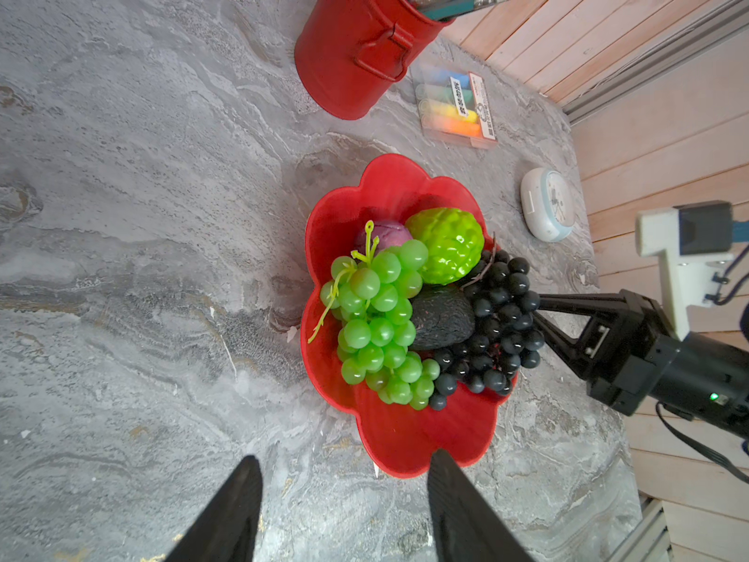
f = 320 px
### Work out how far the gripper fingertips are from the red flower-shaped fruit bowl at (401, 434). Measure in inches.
7.2 inches

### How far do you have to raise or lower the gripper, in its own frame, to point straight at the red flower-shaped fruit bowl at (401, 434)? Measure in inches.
down: 5.1 inches

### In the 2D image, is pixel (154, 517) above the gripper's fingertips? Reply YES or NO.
NO

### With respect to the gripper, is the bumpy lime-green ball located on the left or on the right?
right

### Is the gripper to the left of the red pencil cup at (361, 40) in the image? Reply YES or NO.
YES

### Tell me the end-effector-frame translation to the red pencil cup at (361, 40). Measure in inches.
right: 0.6 inches, up: 5.5 inches and forward: 9.2 inches

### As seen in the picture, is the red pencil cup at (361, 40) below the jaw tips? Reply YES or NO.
NO

